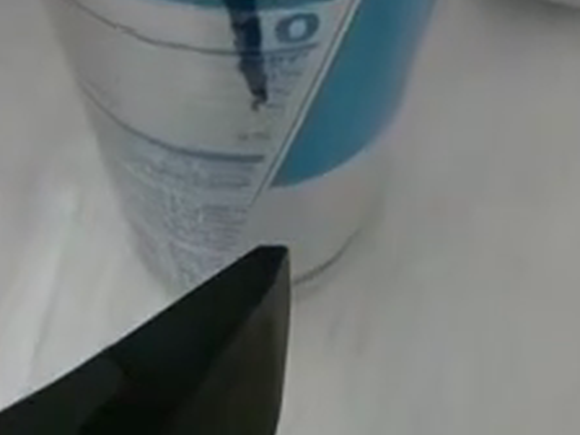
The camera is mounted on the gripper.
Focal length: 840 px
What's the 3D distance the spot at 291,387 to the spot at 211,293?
8.8 cm

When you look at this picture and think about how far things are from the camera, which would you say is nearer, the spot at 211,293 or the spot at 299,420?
the spot at 211,293

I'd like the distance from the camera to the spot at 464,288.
18.3 cm

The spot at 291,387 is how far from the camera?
17.5 cm

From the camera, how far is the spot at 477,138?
19.7 cm

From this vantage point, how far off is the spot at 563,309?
18.2 cm

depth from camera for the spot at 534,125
19.8 cm

